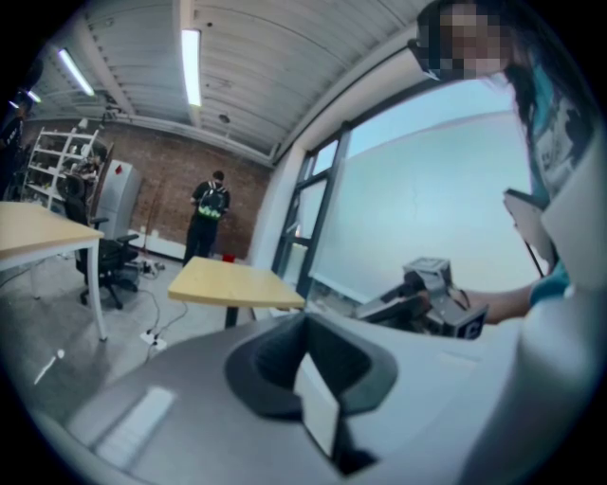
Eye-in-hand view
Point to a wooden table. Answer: (233, 283)
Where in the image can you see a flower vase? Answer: flower vase not visible
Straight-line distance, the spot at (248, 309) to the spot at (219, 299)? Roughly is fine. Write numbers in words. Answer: five feet
